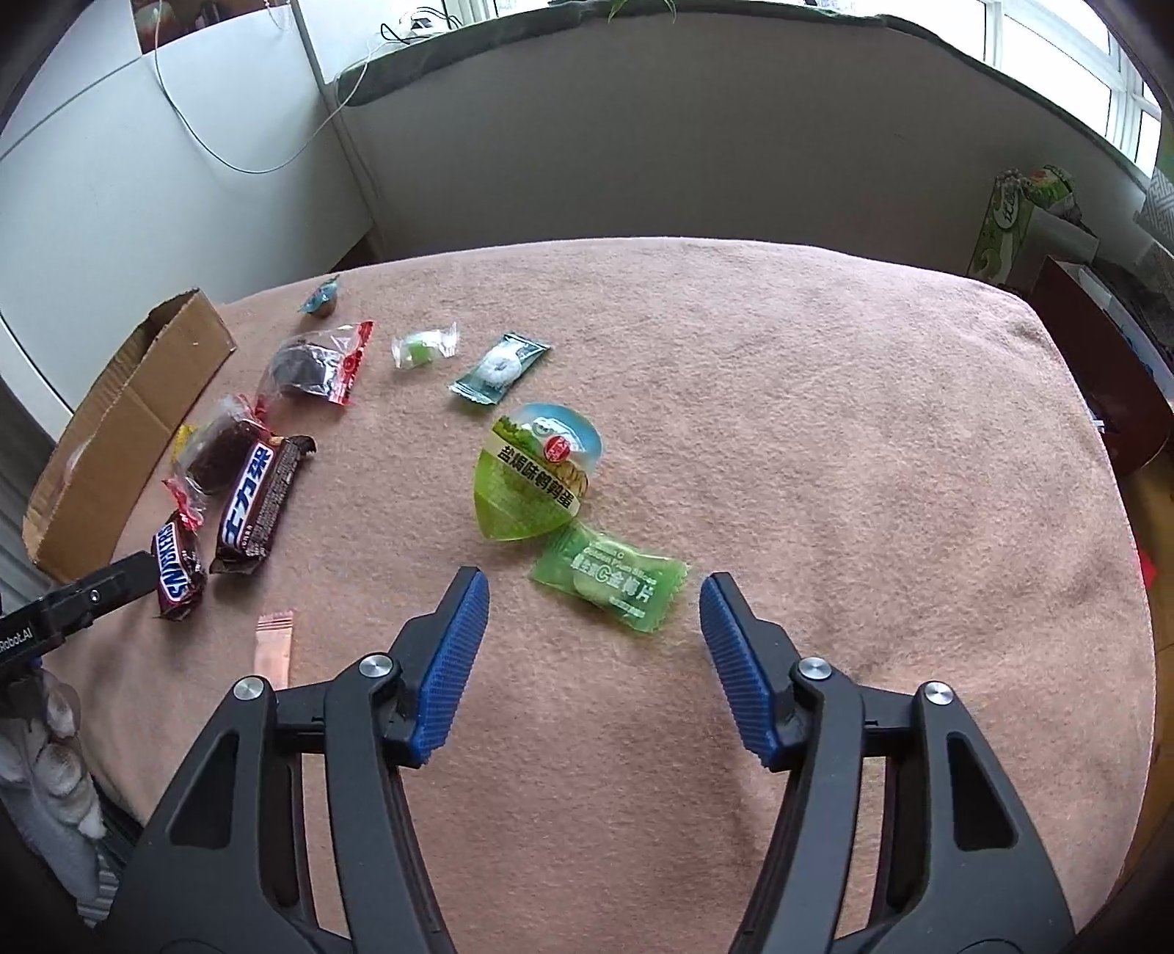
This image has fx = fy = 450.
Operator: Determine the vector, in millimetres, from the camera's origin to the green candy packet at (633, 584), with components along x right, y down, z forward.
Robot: (13, 37, 135)
